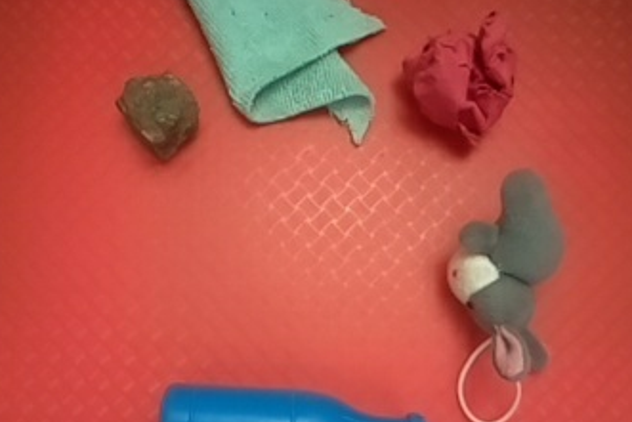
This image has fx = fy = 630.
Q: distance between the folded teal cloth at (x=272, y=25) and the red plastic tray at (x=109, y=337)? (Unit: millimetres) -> 153 mm
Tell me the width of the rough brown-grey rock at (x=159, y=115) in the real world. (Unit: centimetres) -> 3.4 cm
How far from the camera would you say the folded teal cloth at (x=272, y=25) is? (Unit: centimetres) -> 27.2 cm
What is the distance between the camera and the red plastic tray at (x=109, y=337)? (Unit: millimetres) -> 274 mm
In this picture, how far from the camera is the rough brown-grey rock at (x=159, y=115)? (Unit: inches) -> 10.1 in
